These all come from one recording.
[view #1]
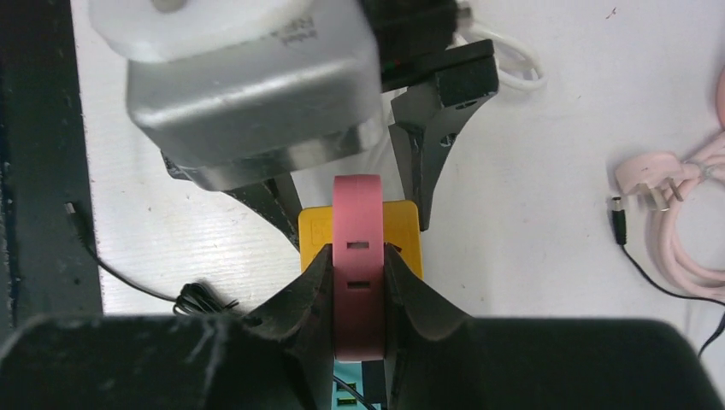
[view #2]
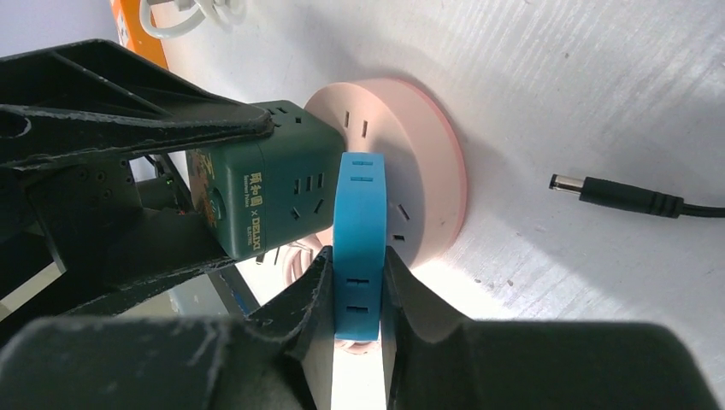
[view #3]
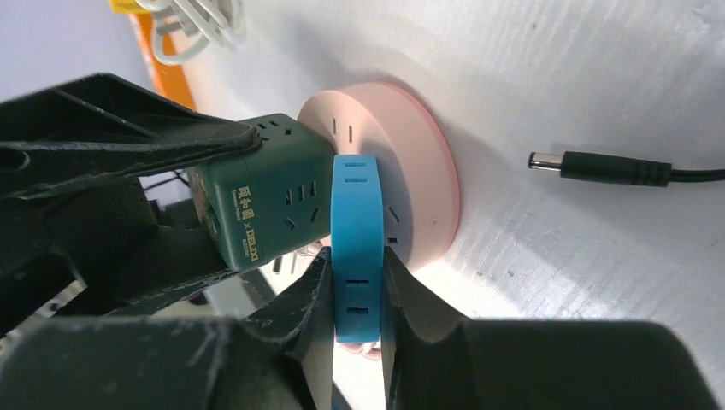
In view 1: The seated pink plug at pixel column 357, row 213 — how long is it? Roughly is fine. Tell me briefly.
Approximately 6 cm.

